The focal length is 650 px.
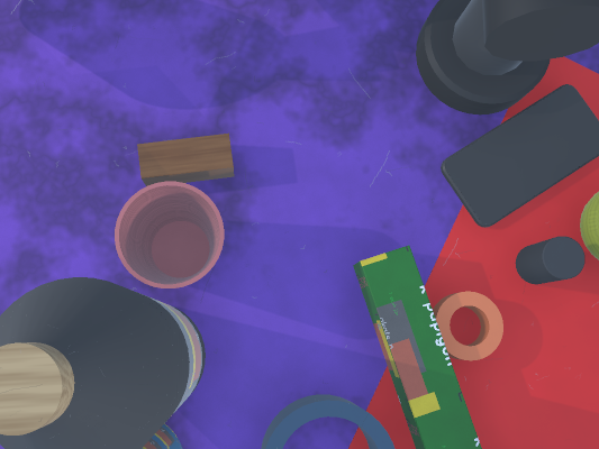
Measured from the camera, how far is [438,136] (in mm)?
567

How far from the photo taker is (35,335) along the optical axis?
0.792ft

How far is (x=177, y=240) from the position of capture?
0.529m

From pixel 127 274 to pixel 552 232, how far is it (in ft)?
1.173

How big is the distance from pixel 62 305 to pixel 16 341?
2.7cm

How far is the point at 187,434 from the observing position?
50.7 centimetres

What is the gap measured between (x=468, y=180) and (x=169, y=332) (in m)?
0.333

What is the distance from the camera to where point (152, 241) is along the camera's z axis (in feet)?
1.725

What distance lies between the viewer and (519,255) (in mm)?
547

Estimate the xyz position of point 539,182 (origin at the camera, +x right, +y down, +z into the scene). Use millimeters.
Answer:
(202, -35, 557)

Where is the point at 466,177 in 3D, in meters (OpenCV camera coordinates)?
(0.140, -0.039, 0.553)

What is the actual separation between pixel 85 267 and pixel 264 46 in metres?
0.242

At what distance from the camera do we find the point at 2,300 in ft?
1.682

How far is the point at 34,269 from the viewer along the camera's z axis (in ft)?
1.702

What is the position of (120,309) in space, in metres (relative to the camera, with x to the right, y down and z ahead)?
(-0.078, 0.037, 0.278)

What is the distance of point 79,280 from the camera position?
29.1 cm
